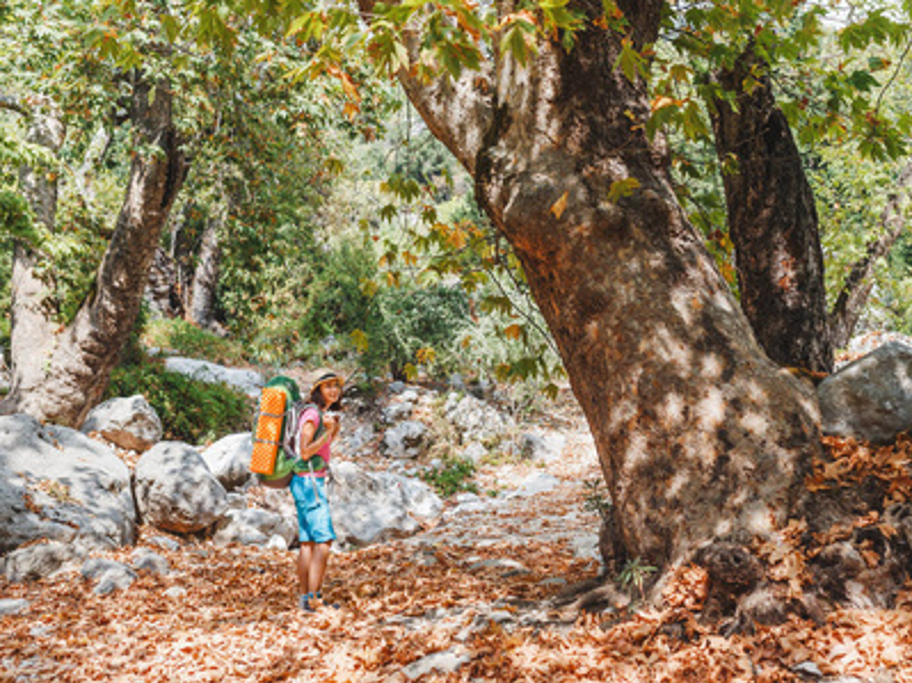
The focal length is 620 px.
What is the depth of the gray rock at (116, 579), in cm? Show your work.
Edges: (93, 590), (134, 576)
Real size ≈ 32.3 cm
Apparent size = √((134 - 93)² + (590 - 576)²) = 43 px
Distance from the camera = focal length · real size / apparent size = 620 · 32.3 / 43 = 465.7 cm
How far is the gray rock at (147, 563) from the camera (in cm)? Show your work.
Edges: (131, 560), (169, 565)
Real size ≈ 32.3 cm
Apparent size = √((169 - 131)² + (565 - 560)²) = 38 px
Distance from the camera = focal length · real size / apparent size = 620 · 32.3 / 38 = 527.0 cm
